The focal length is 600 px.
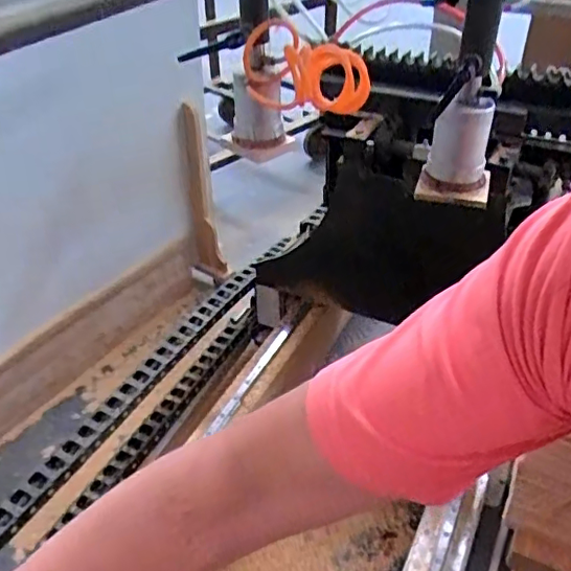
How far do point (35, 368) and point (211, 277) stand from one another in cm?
67.7

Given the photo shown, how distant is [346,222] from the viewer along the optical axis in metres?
1.635

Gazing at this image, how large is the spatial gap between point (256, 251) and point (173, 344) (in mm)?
1189

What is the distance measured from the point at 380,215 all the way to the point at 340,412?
133.5cm

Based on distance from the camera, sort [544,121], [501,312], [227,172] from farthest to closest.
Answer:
1. [227,172]
2. [544,121]
3. [501,312]

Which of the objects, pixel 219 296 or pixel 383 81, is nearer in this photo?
pixel 383 81

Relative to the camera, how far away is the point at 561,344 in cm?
24.5

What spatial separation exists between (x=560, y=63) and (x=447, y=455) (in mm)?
1269

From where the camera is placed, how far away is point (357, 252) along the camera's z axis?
65.74 inches

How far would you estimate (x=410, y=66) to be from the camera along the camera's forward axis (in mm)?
1421

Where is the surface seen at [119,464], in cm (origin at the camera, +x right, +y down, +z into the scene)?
(-38.8, 42.0, 140.8)

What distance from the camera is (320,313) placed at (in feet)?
5.465

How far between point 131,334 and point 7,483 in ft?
1.805

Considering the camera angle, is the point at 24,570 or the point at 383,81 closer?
the point at 24,570

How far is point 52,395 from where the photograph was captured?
5.566 ft

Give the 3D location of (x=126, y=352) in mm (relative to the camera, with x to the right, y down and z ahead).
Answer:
(-499, 211, 1879)

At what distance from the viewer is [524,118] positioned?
1329mm

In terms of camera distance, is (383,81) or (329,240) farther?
(329,240)

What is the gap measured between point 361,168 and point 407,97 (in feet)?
0.654

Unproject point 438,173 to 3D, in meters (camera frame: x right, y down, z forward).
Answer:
(0.201, -0.148, 0.789)

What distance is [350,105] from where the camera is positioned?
87.1cm

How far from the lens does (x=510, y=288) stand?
267mm

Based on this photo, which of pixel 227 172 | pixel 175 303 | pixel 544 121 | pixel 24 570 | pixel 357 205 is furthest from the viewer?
pixel 227 172
